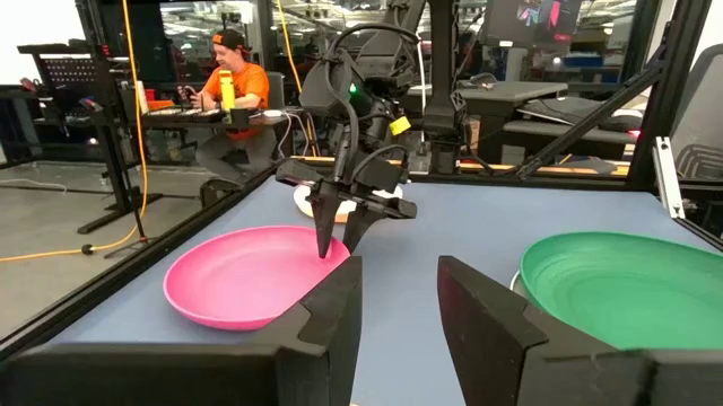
Name the horizontal direction in the image that the translucent green plate at (630,287) should be moved to align with the gripper.
[A] right
[B] left
[B] left
The gripper won't move. Which way, right or left in this image, does the pink plate at (237,281) have to travel to get in line with it?
[A] right
[B] left
[A] right
Picture the gripper moving 100 mm forward the way it points: would its fingertips end up past the pink plate at (237,281)?
[A] Yes
[B] No
[B] No
